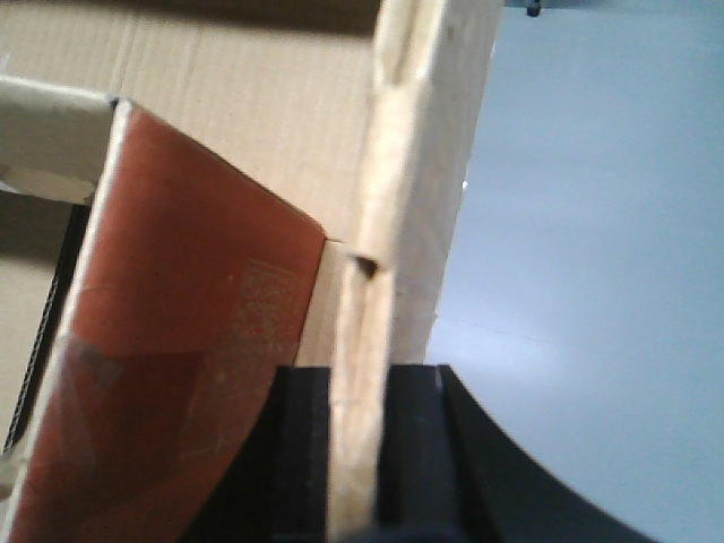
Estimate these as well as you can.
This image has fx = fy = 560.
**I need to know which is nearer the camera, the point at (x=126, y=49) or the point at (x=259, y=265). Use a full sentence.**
Depth-wise, of the point at (x=126, y=49) and the point at (x=259, y=265), the nearer is the point at (x=259, y=265).

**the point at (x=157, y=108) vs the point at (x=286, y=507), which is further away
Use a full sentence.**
Depth comparison of the point at (x=157, y=108) and the point at (x=286, y=507): the farther is the point at (x=157, y=108).

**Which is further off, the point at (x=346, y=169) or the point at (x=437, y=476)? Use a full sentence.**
When the point at (x=346, y=169) and the point at (x=437, y=476) are compared by camera distance, the farther is the point at (x=346, y=169).

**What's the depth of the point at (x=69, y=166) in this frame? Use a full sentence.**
Along the camera's viewing axis, the point at (x=69, y=166) is 19.5cm out.

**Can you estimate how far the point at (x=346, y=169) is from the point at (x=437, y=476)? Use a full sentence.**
The real-world distance between the point at (x=437, y=476) and the point at (x=346, y=169) is approximately 20.5cm.

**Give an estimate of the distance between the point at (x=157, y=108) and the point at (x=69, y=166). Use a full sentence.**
A straight line from the point at (x=157, y=108) to the point at (x=69, y=166) would be 11.1cm long.

